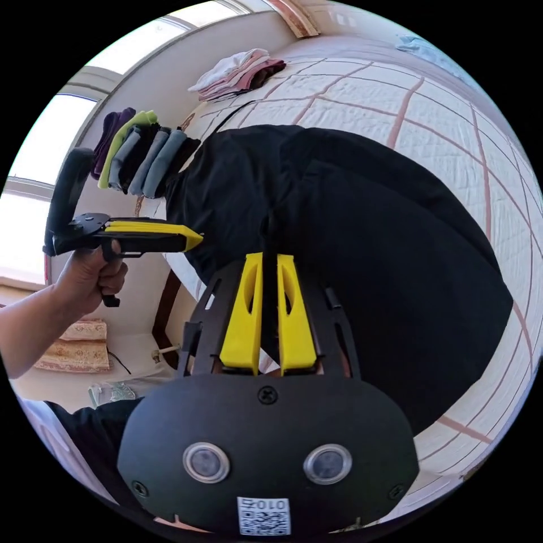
Q: What is the Euclidean distance between the surface at column 180, row 333 and the surface at column 168, row 312?
A: ~22.3 cm
Q: i need the depth for the surface at column 349, row 407
A: ~4.0 cm
Q: Report the depth value at the surface at column 168, row 312.
A: ~124.2 cm
